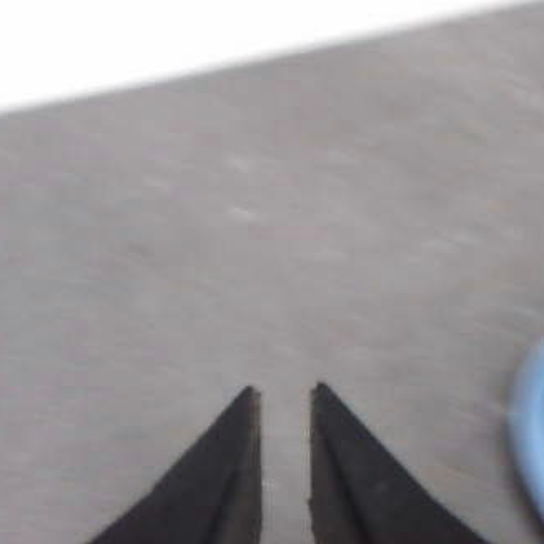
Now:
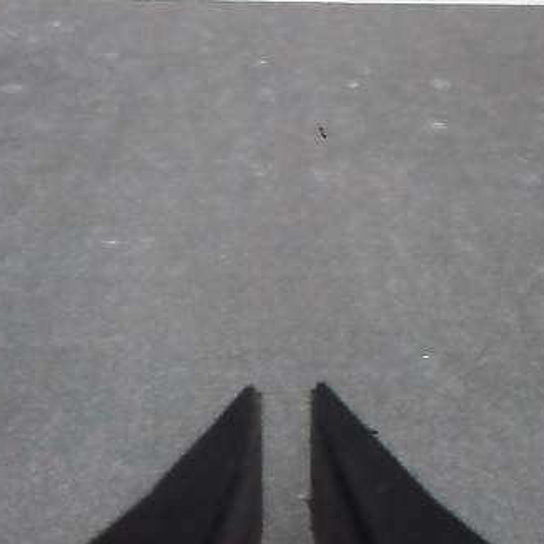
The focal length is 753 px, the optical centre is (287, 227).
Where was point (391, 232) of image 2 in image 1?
[213, 347]
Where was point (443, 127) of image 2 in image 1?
[246, 213]
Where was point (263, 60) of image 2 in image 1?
[68, 174]
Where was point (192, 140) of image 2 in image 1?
[11, 290]
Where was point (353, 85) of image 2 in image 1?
[159, 184]
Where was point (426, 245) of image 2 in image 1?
[245, 353]
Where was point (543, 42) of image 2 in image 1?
[324, 91]
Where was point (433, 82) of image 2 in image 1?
[232, 162]
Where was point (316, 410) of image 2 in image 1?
on the gripper
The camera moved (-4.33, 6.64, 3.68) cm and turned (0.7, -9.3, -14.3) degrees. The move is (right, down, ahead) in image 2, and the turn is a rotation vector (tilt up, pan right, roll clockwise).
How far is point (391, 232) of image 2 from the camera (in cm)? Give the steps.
Match in image 1: (213, 347)
Lens distortion: small
Without the rotation = (213, 347) rotated by (-0.7, 9.3, 14.3) degrees = (306, 349)
Shift in y = 349 - 232 = 117 px
Pixels from centre = 349 - 227 = 122 px
Depth = (focal length × move down - pixels from centre × move ahead) / shift = (753 × 6.64 - 122 × 3.68) / 117 = (4999.92 - 448.96) / 117 = 4550.96 / 117 = 38.9 cm
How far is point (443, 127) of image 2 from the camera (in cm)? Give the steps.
Match in image 1: (246, 213)
Lens distortion: small
Without the rotation = (246, 213) rotated by (-0.7, 9.3, 14.3) degrees = (371, 228)
Shift in y = 228 - 127 = 101 px
Pixels from centre = 228 - 227 = 1 px
Depth = (focal length × move down - pixels from centre × move ahead) / shift = (753 × 6.64 - 1 × 3.68) / 101 = (4999.92 - 3.68) / 101 = 4996.24 / 101 = 49.5 cm
